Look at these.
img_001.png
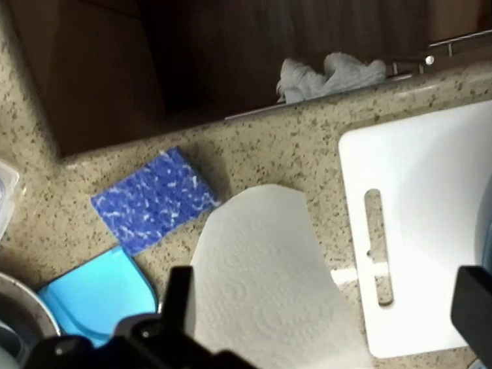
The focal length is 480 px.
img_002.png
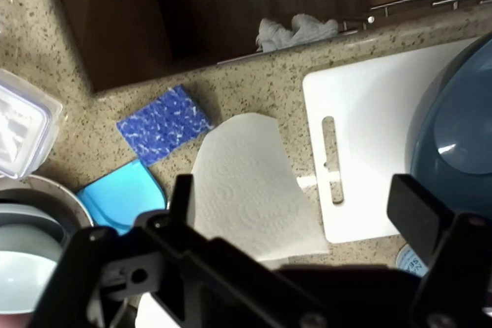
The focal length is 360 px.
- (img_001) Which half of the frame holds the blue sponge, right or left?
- Left.
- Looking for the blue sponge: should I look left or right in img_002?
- Left.
